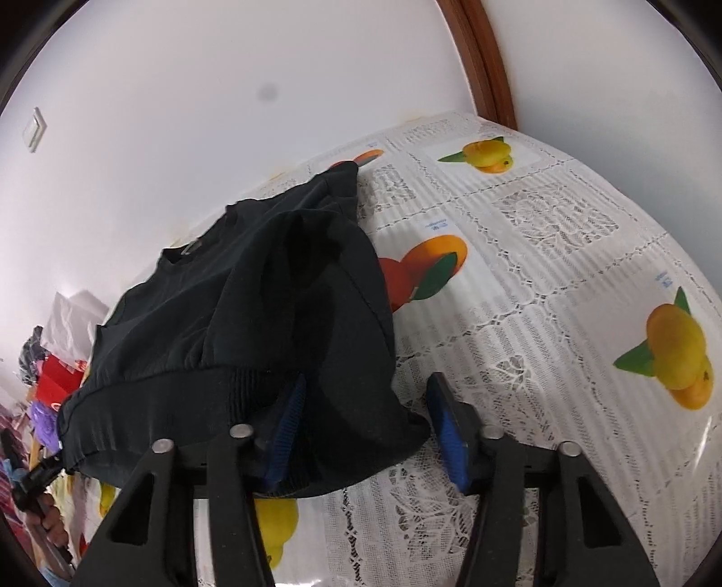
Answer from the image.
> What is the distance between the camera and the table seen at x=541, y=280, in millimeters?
136 millimeters.
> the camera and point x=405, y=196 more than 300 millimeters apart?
No.
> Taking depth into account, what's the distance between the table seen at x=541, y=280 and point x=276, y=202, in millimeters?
295 millimeters.
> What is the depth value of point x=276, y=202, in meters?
0.312 meters.
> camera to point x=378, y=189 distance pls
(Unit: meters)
0.265 meters.
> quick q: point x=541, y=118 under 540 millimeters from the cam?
Yes.
